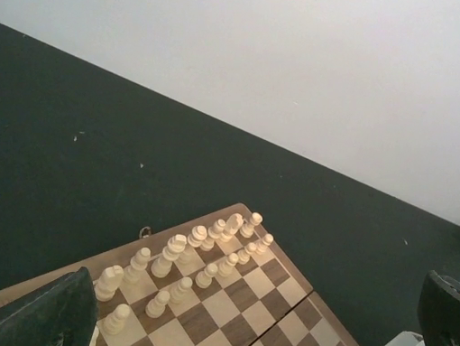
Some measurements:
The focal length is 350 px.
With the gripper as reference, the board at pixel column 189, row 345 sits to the left.
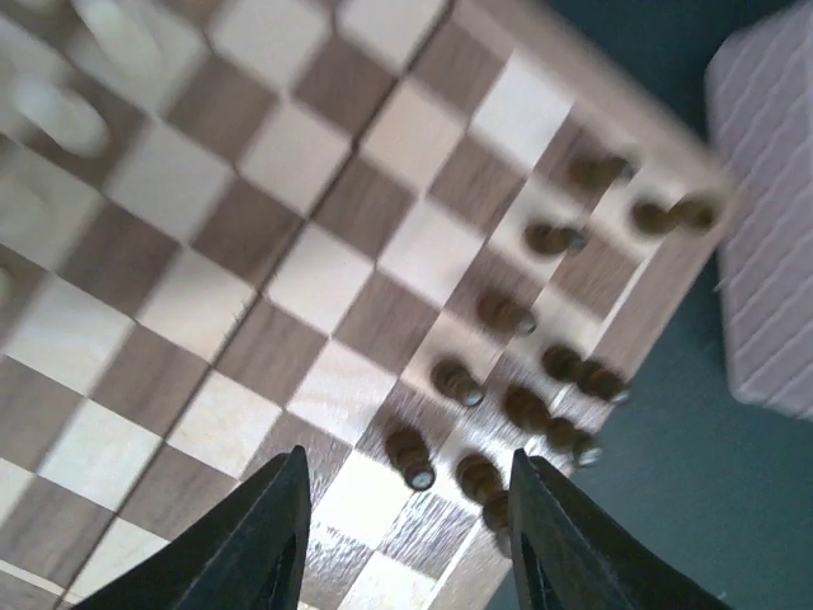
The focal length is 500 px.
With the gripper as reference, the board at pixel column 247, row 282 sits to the left.
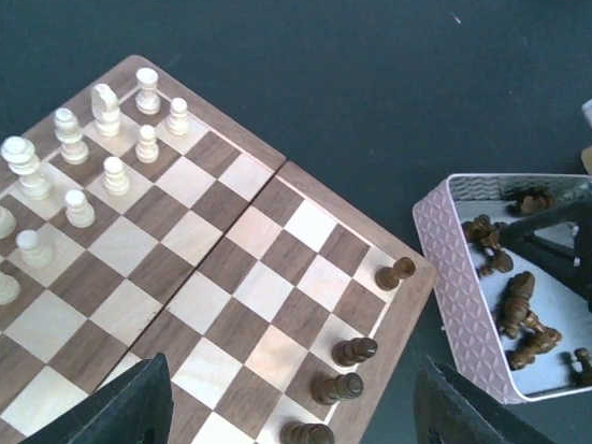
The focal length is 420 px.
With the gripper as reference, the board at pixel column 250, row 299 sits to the left.
